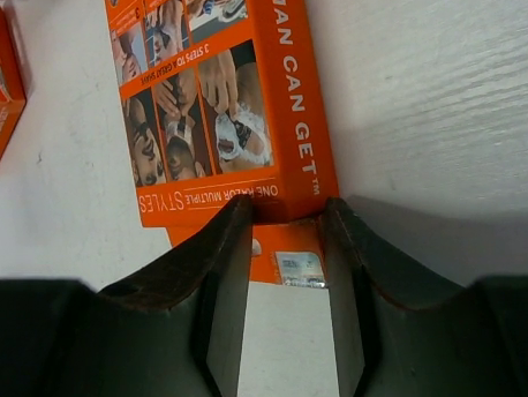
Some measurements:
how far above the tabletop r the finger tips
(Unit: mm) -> 17mm
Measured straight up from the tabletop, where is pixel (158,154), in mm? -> 26mm
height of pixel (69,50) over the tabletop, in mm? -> 0mm
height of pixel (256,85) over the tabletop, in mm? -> 24mm
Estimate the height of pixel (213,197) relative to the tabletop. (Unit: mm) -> 25mm
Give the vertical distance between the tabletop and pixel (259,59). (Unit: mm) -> 24mm
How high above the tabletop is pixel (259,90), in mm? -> 25mm
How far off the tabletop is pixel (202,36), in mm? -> 26mm
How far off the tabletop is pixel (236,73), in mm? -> 25mm
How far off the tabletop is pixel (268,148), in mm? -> 24mm
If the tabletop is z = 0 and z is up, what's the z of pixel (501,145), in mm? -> 0mm
